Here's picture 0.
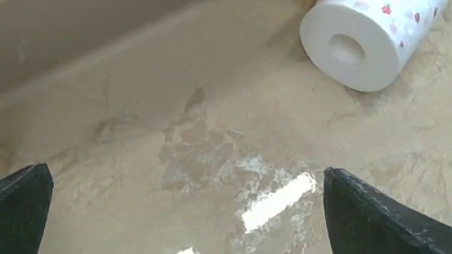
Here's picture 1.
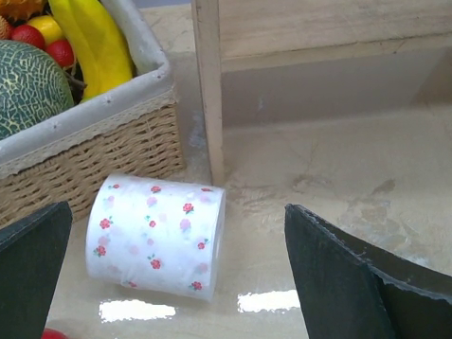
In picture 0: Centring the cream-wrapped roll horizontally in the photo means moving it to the left.
